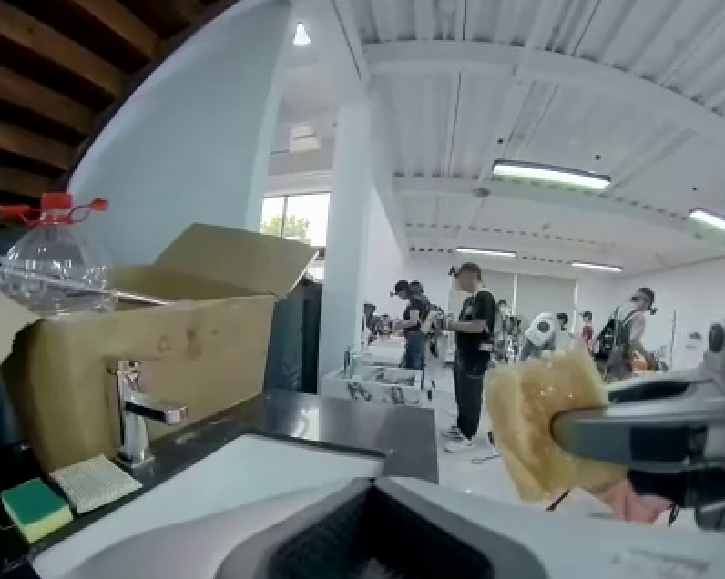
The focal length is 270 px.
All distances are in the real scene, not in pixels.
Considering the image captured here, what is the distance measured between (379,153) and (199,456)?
2.66 meters

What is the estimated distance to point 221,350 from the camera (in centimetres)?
54.9

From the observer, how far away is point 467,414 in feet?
6.76

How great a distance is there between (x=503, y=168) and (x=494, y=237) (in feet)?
5.43

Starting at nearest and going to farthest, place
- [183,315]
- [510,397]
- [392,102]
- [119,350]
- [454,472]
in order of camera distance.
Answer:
[510,397]
[119,350]
[183,315]
[454,472]
[392,102]

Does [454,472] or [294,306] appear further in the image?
[454,472]

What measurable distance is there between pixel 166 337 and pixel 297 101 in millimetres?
2543

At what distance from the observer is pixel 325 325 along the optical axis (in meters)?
1.74

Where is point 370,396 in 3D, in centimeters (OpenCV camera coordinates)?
(3.6, 46.2, 113.3)

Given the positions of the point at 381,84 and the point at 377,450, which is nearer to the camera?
the point at 377,450

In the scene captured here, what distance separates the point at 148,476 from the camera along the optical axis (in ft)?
0.91

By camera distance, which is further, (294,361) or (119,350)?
(294,361)

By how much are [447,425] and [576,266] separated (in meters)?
3.11

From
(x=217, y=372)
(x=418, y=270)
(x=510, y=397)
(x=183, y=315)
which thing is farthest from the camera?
(x=418, y=270)

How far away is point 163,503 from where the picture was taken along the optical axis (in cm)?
27.4

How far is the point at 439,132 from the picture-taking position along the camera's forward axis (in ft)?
7.87

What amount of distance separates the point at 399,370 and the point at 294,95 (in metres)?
2.38

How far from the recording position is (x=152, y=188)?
1.11 m

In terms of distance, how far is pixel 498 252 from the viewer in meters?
3.71

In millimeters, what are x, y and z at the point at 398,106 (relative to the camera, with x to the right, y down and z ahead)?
(288, -1530, 2137)

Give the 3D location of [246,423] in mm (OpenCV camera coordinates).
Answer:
(-250, 280, 516)

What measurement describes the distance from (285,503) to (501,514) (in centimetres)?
6.7

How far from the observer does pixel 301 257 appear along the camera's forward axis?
87.0 cm
